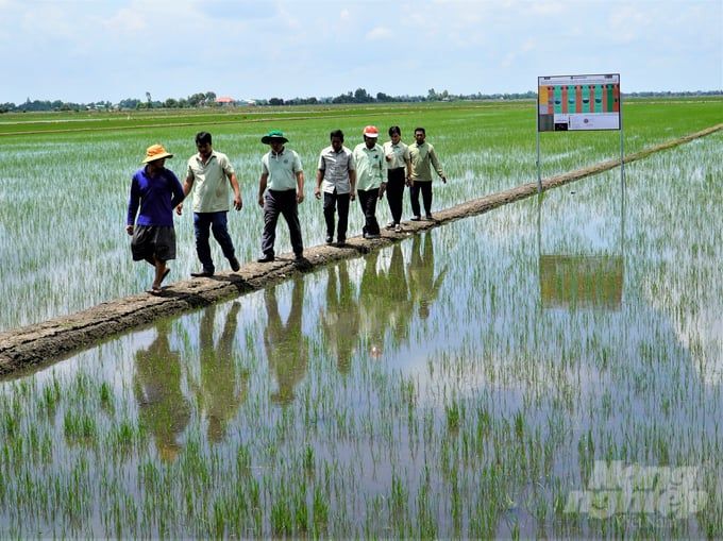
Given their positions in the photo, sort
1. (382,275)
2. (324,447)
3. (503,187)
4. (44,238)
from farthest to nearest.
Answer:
(503,187)
(44,238)
(382,275)
(324,447)

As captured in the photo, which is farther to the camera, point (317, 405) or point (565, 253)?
point (565, 253)

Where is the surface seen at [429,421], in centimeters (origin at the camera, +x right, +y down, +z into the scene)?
(32, 72, 527)

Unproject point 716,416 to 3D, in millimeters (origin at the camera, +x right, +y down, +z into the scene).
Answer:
(1658, 681, 5180)

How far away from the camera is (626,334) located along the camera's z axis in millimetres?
6961

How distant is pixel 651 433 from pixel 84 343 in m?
3.97

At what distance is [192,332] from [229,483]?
10.7 ft

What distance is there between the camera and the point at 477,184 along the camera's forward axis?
18.2 metres

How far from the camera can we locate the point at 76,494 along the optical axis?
4.45m

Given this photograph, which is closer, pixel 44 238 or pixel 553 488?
pixel 553 488

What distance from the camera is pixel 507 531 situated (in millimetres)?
3994

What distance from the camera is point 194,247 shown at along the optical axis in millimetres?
11695

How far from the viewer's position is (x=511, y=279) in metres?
9.24

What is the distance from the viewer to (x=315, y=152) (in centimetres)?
2656

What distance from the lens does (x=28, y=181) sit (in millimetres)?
20500

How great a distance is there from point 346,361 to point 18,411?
6.28 ft

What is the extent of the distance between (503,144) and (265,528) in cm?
2656

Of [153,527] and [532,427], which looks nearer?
[153,527]

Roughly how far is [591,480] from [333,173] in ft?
22.1

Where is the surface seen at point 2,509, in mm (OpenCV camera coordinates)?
(-1416, 944, 4371)

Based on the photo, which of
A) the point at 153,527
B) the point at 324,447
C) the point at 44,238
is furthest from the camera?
the point at 44,238

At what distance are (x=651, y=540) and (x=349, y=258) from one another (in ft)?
23.8

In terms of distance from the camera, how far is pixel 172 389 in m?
6.15
